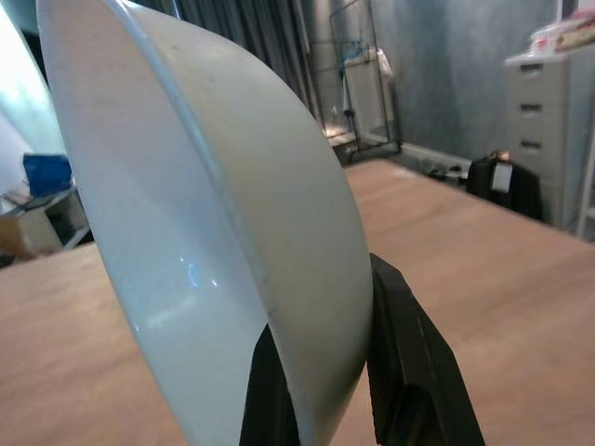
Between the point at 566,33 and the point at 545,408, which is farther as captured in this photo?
the point at 566,33

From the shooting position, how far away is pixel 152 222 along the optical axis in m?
0.18

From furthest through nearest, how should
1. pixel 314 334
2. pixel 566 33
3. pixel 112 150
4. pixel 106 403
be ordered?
pixel 566 33 → pixel 106 403 → pixel 112 150 → pixel 314 334

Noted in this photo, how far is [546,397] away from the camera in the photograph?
20.0 cm

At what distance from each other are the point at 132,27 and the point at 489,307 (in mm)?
288

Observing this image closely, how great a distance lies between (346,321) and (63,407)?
319 mm

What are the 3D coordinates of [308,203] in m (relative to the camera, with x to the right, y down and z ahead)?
(0.002, -0.002, 0.065)

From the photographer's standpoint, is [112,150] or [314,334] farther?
[112,150]

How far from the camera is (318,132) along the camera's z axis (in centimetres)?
7.7

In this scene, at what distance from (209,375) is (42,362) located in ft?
0.94

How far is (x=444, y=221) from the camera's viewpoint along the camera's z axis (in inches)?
16.35

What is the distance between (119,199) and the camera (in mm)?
172

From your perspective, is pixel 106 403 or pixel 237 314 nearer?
pixel 237 314

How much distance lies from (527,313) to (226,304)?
0.21 meters

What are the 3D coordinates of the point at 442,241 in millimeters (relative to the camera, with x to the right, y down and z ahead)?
(143, 25, 377)

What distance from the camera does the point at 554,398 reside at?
0.20 meters

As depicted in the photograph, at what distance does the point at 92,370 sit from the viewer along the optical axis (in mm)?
320

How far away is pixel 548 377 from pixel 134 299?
229 millimetres

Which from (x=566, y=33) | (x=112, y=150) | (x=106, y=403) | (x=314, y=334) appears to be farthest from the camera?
(x=566, y=33)

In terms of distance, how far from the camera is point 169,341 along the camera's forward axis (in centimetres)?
17.6

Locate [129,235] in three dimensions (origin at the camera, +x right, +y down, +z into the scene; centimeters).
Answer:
(-8.3, 0.9, 18.2)

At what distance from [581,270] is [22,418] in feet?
1.46

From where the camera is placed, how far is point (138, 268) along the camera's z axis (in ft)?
0.61
